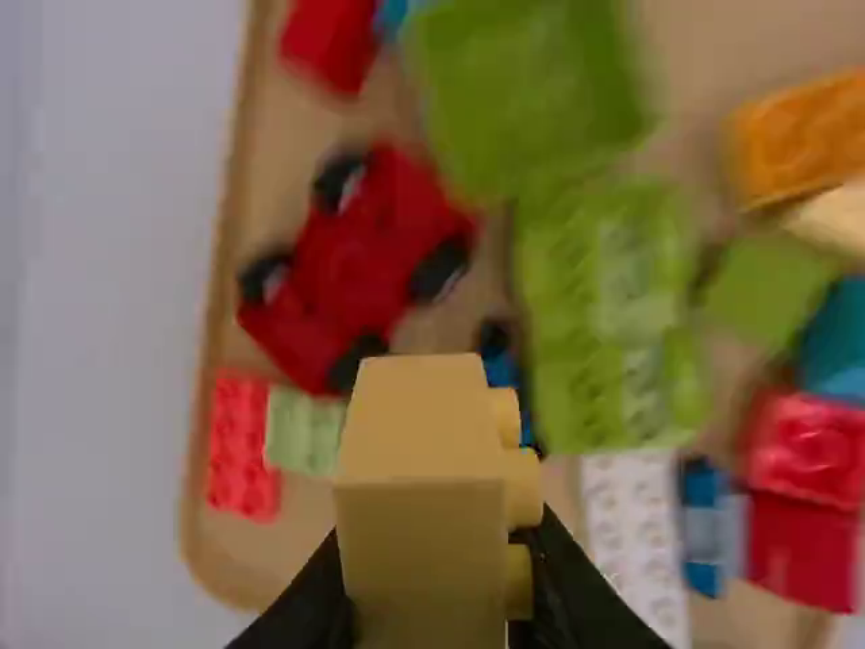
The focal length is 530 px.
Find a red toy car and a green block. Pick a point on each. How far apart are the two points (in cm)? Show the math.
Red toy car: at (346, 264), depth ≈ 19.0 cm
Green block: at (608, 313), depth ≈ 17.5 cm
Difference across the image ≈ 9.1 cm
Depth difference = 19.0 - 17.5 = 1.5 cm
Total distance = √(difference across the image² + depth difference²) = √(9.1² + 1.5²) = 9.2 cm
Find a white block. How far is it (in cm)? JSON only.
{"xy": [637, 541], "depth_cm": 19.4}
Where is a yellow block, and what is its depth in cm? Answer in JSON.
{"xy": [421, 459], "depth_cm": 5.8}
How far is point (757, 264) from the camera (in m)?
0.169
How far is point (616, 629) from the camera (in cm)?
5.4
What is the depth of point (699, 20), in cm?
18.3
